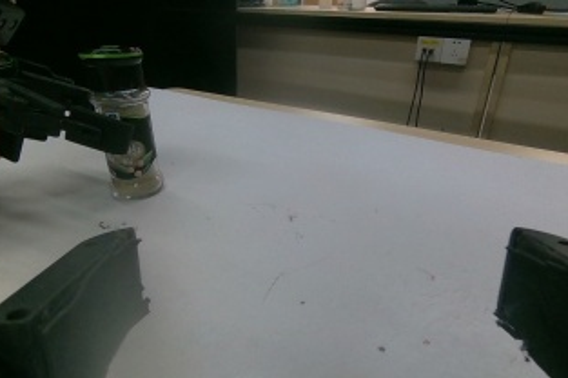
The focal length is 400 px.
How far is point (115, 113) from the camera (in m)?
0.277
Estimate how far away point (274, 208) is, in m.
0.294
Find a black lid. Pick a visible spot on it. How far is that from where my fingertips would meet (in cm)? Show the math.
Where the fingertips would meet: pixel (315, 240), depth ≈ 11.2 cm
Black lid: pixel (113, 60), depth ≈ 26.5 cm
Forward = object depth − fingertip depth = 26.5 − 11.2 = 15.3 cm
Right of the fingertips ≈ -12.4 cm
Down from the fingertips ≈ -11.2 cm
Straight-line distance = √(forward² + right² + down²) = √(15.3² + (-12.4)² + (-11.2)²) = 22.7 cm
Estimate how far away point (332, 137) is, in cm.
43.6
